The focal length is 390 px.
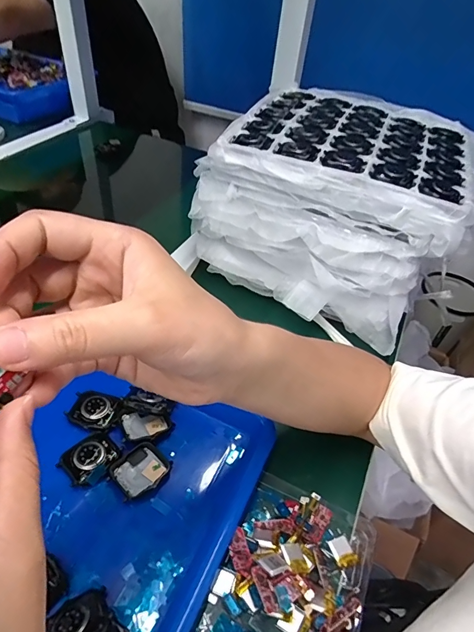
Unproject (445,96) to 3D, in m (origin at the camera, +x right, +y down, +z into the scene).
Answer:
(0.322, -0.336, 0.645)

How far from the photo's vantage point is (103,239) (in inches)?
7.00

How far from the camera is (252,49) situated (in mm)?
909

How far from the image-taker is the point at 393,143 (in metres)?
0.491

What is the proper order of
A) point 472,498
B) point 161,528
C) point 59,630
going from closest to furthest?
point 59,630 → point 472,498 → point 161,528

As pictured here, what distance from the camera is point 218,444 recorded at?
1.147ft

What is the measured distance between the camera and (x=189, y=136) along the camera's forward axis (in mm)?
1400

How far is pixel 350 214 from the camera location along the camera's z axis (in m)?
0.440

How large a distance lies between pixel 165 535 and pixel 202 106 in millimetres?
1311

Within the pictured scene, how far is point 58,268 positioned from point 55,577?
0.220 m

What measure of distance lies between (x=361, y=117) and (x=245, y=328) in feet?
1.533

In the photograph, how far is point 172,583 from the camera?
265mm

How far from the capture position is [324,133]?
0.499 meters

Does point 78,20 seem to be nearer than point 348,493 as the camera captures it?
No

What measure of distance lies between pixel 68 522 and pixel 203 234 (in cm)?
36.2

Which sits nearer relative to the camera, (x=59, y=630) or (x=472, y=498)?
(x=59, y=630)

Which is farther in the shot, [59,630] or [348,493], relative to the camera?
[348,493]

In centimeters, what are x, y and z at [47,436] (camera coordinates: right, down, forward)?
(-16.1, 10.3, 32.6)

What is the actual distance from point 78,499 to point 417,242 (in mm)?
404

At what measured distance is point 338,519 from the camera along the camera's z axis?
31.6cm

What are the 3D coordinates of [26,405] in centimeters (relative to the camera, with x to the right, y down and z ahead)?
(-7.3, 3.1, 13.4)

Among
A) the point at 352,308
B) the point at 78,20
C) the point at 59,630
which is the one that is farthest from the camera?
the point at 78,20

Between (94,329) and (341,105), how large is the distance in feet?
1.817
